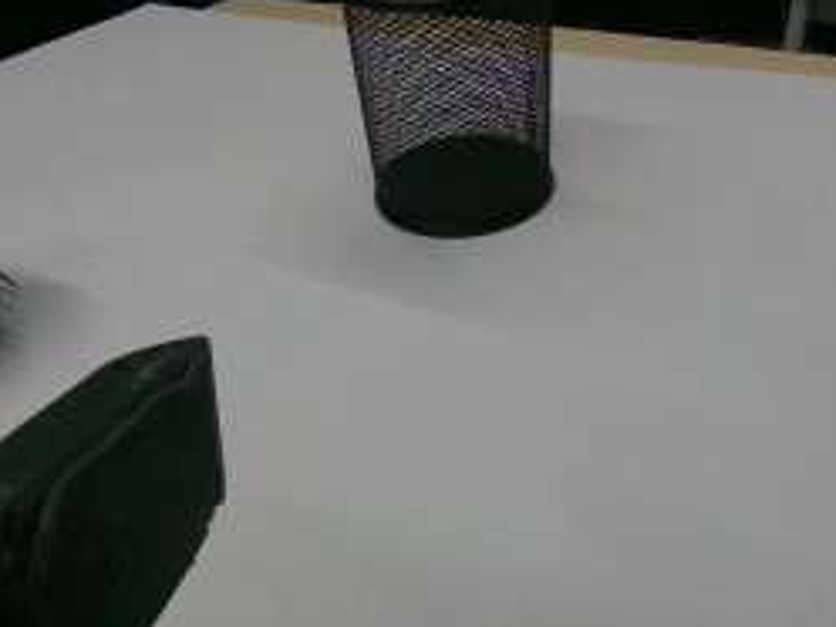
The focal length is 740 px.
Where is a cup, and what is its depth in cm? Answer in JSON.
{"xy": [443, 1], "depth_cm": 24.7}
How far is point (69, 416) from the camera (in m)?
0.065
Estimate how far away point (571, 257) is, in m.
0.296
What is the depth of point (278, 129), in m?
0.409
